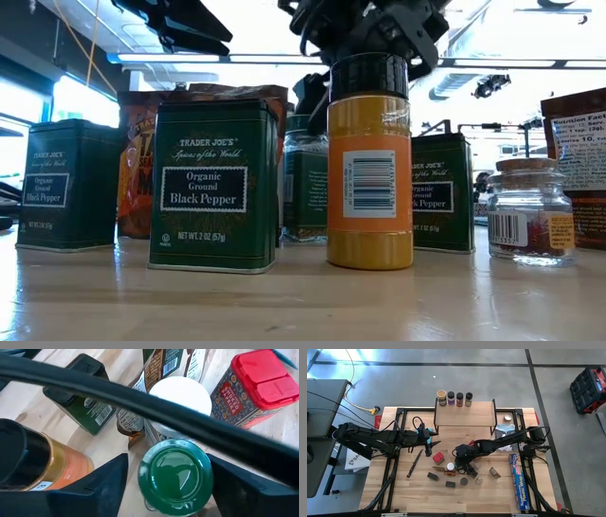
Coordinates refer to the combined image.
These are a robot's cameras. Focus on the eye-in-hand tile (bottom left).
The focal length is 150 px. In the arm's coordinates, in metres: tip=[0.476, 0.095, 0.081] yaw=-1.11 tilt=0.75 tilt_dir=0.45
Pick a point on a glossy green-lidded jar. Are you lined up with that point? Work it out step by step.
Glossy green-lidded jar: at (176, 471)
Where the gripper would land if lowered vertically: (166, 459)
Offset right in the image ≈ 0.003 m
Offset up in the image ≈ -0.012 m
Image right, in the arm's axes = (cos(yaw), sin(yaw)) = (cos(-1.11), sin(-1.11)) = (0.445, -0.896)
Image up, in the arm's axes = (-sin(yaw), cos(yaw)) = (0.896, 0.445)
Move = offset right × image right + offset up × image up = 0.003 × (0.445, -0.896) + (-0.012) × (0.896, 0.445) = (-0.009, -0.008) m
Target = tip + move = (0.476, 0.095) + (-0.009, -0.008) = (0.467, 0.087) m
Length of the move = √((-0.009)² + (-0.008)²) = 0.012 m
Lined up (within 0.02 m)? 0.012 < 0.02, so yes
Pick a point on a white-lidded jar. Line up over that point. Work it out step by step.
White-lidded jar: at (180, 395)
Where the gripper would land if lowered vertically: (166, 459)
Offset right in the image ≈ 0.009 m
Offset up in the image ≈ 0.040 m
Image right, in the arm's axes = (cos(yaw), sin(yaw)) = (cos(-1.11), sin(-1.11)) = (0.445, -0.896)
Image up, in the arm's axes = (-sin(yaw), cos(yaw)) = (0.896, 0.445)
Move = offset right × image right + offset up × image up = 0.009 × (0.445, -0.896) + 0.040 × (0.896, 0.445) = (0.040, 0.010) m
Target = tip + move = (0.476, 0.095) + (0.040, 0.010) = (0.516, 0.105) m
Length of the move = √(0.040² + 0.010²) = 0.041 m
Lined up already (within 0.02 m)? 0.041 ≥ 0.02, so no
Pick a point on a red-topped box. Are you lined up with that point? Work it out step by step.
Red-topped box: at (254, 388)
Where the gripper would land if lowered vertically: (166, 459)
Offset right in the image ≈ 0.086 m
Offset up in the image ≈ 0.069 m
Image right, in the arm's axes = (cos(yaw), sin(yaw)) = (cos(-1.11), sin(-1.11)) = (0.445, -0.896)
Image up, in the arm's axes = (-sin(yaw), cos(yaw)) = (0.896, 0.445)
Move = offset right × image right + offset up × image up = 0.086 × (0.445, -0.896) + 0.069 × (0.896, 0.445) = (0.100, -0.046) m
Target = tip + move = (0.476, 0.095) + (0.100, -0.046) = (0.576, 0.049) m
Length of the move = √(0.100² + (-0.046)²) = 0.110 m
Lined up (within 0.02 m)? 0.110 ≥ 0.02, so no
